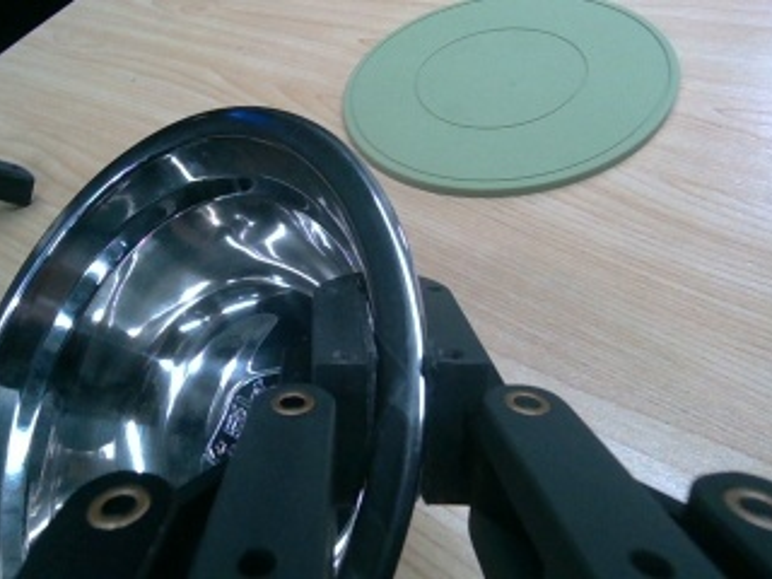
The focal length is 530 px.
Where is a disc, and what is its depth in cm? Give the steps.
Pixel: (512, 92)
Endpoints: (346, 97), (674, 97)
Apparent size = 674 - 346 = 328 px
Real size ≈ 15.6 cm
Distance from the camera = focal length · real size / apparent size = 530 · 15.6 / 328 = 25.2 cm
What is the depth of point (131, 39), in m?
0.405
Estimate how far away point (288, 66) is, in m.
0.328
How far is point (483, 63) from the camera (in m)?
0.275
